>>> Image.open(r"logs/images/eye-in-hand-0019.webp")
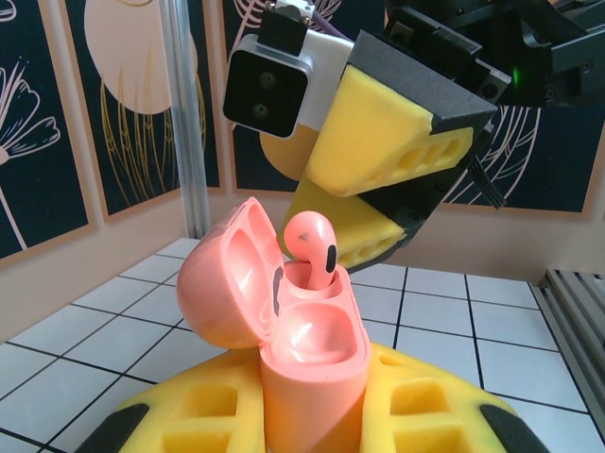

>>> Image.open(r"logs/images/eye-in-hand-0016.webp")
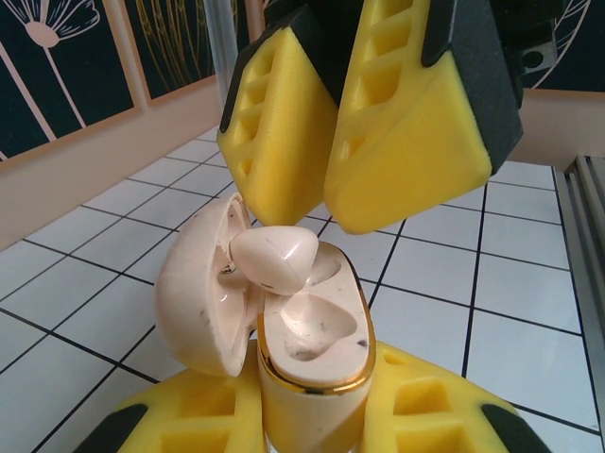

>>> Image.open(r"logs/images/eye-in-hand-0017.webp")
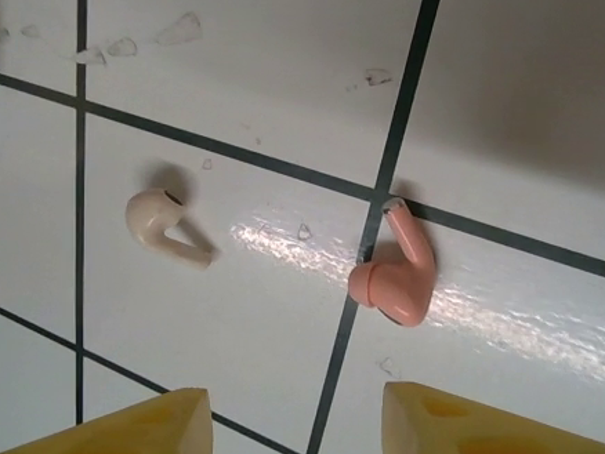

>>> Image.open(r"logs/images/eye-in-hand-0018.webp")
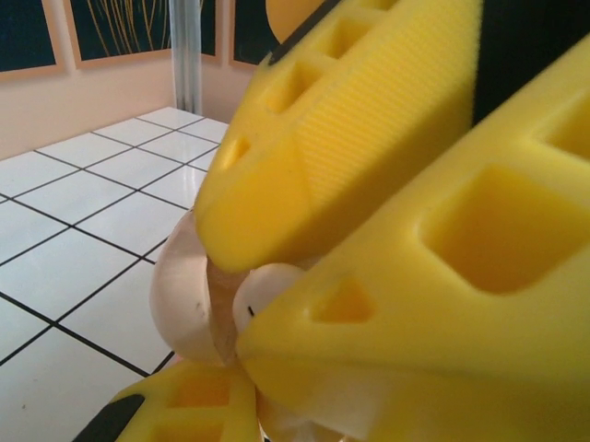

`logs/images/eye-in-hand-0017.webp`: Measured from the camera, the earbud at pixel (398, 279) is 14 centimetres away.
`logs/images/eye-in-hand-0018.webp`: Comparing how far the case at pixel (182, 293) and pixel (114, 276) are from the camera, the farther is pixel (114, 276).
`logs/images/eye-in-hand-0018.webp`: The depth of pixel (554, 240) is 3 centimetres.
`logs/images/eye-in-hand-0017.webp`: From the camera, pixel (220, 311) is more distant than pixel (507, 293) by 4 centimetres.
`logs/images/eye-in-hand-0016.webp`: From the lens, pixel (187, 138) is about 81 centimetres away.
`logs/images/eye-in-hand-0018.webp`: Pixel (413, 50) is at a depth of 5 centimetres.
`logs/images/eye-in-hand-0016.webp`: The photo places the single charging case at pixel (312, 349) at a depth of 7 centimetres.
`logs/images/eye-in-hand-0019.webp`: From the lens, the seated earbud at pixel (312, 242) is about 10 centimetres away.
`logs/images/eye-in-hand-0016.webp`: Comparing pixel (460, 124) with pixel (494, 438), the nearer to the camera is pixel (494, 438).
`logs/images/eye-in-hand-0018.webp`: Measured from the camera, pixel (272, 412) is 7 centimetres away.
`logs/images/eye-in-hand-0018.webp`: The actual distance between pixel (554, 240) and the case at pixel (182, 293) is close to 5 centimetres.
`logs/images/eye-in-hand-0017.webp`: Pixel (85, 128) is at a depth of 17 centimetres.
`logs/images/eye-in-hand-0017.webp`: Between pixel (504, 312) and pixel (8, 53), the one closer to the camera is pixel (504, 312).
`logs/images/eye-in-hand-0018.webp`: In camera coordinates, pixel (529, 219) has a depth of 3 centimetres.
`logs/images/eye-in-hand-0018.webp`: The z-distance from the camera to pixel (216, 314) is 6 centimetres.
